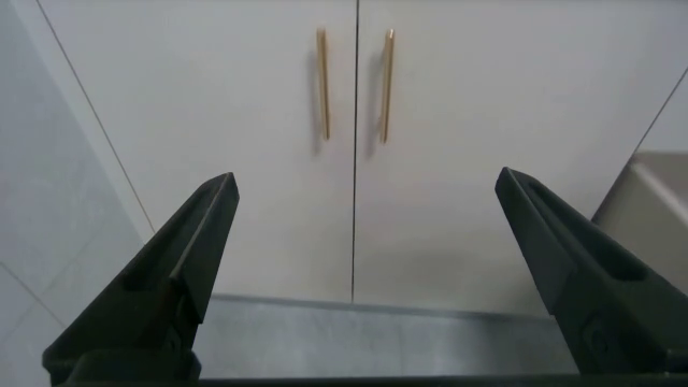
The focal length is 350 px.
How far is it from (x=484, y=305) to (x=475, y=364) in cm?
15.5

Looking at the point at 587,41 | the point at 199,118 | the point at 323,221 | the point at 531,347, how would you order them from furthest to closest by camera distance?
the point at 531,347 > the point at 323,221 > the point at 199,118 > the point at 587,41

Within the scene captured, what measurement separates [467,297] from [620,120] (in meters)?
0.475

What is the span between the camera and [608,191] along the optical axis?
0.584 metres

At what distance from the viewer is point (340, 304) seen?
0.944m

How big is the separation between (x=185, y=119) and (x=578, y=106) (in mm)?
553

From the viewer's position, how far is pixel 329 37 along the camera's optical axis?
1.393 feet

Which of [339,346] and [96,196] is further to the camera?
[339,346]

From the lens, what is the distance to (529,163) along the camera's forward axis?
53.7 centimetres

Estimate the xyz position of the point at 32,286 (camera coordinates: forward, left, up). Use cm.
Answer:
(46.8, 42.4, -12.1)

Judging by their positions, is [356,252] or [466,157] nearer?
[466,157]

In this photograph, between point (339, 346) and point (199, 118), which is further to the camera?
point (339, 346)

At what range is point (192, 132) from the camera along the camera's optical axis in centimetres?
52.8

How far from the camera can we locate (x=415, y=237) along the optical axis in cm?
66.6

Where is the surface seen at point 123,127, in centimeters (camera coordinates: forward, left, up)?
(52.6, 33.6, 10.7)

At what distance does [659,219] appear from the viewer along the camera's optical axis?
19.02 inches

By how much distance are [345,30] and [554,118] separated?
31.1 centimetres

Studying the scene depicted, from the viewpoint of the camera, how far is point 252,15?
0.410 meters

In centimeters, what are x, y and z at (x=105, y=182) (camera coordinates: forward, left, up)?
(59.4, 41.0, 2.6)

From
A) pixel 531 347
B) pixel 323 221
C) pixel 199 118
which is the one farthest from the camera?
pixel 531 347

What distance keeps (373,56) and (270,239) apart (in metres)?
0.404

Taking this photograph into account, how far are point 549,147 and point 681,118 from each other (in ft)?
0.553

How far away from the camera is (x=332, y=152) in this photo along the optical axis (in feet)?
1.777
